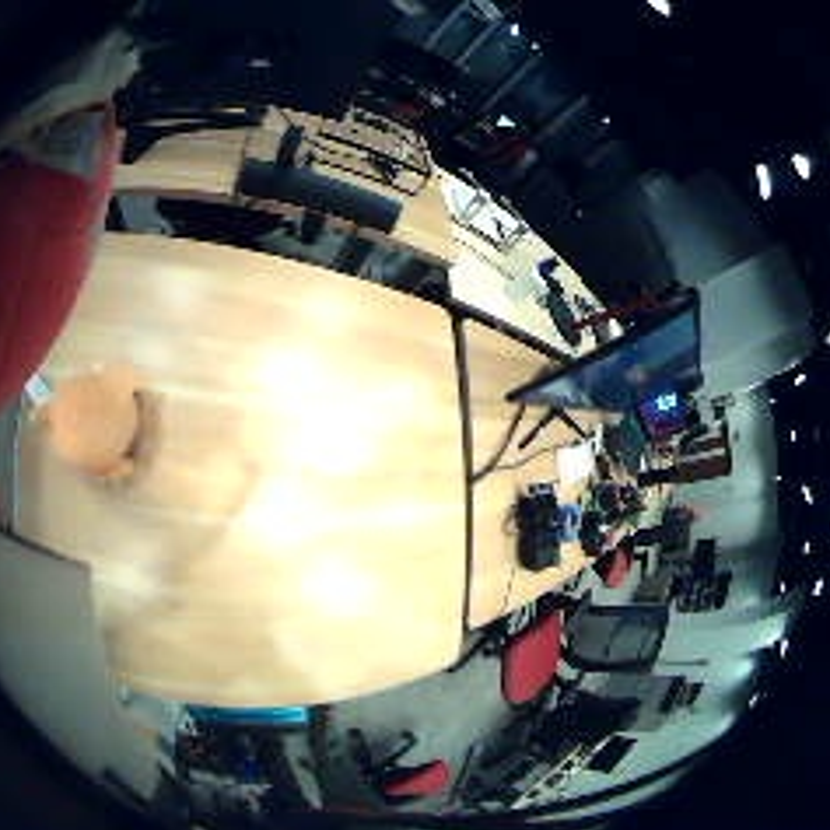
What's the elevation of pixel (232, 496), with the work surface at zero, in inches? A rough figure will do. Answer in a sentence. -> Relative to the work surface, the height of pixel (232, 496) is 0 inches.
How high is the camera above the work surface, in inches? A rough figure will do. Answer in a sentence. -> The camera is 15 inches above the work surface.
